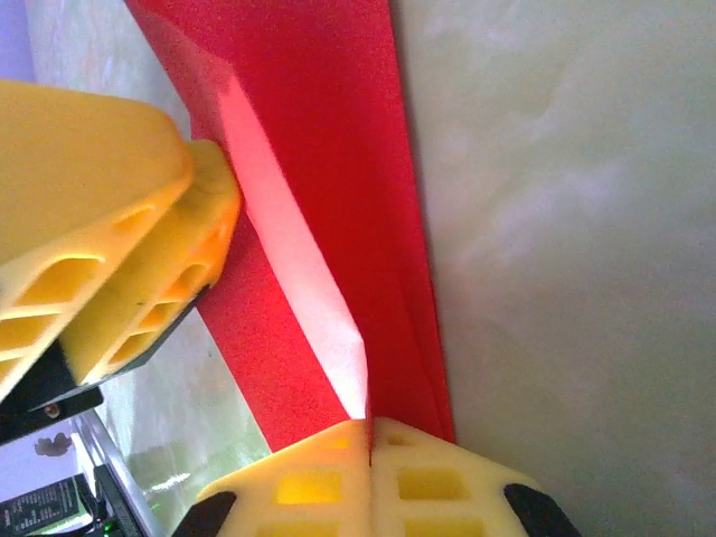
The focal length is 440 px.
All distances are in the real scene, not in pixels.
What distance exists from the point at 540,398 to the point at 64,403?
122mm

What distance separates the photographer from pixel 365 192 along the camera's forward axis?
87 mm

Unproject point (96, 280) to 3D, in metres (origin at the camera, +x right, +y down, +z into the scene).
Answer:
(-0.046, 0.002, 0.075)

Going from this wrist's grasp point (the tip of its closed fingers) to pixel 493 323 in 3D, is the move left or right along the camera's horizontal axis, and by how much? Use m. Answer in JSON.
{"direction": "right", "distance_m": 0.020}

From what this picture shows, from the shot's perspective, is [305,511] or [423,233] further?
[423,233]

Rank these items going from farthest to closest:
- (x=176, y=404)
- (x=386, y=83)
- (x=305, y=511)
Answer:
(x=176, y=404), (x=386, y=83), (x=305, y=511)

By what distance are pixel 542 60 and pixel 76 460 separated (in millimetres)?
716

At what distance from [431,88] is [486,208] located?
2.4 centimetres

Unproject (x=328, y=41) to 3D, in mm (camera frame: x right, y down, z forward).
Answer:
(-6, -45, 86)

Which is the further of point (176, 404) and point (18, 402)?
point (176, 404)

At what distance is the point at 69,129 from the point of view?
0.210ft

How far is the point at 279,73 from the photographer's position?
0.096 metres

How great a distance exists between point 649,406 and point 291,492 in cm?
5.5

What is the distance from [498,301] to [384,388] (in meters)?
0.033

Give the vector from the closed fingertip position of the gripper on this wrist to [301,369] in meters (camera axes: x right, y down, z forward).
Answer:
(-0.018, -0.009, 0.024)

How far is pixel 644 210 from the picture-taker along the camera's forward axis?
5.4 centimetres

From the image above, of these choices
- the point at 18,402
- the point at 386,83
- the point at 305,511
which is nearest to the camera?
the point at 305,511

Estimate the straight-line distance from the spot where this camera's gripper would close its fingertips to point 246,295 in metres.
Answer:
0.058

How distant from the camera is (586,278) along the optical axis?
6.1 cm

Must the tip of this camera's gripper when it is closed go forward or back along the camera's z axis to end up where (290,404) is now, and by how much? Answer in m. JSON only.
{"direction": "forward", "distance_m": 0.031}

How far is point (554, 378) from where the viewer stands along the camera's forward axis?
0.066m

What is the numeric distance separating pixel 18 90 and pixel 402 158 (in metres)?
0.060

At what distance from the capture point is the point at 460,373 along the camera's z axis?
3.13 inches

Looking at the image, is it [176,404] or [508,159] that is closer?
[508,159]

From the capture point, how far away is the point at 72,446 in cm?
58.0

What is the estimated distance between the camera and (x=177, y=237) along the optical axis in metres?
0.098

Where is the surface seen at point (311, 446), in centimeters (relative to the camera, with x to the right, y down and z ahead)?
(-0.9, 3.2, 7.8)
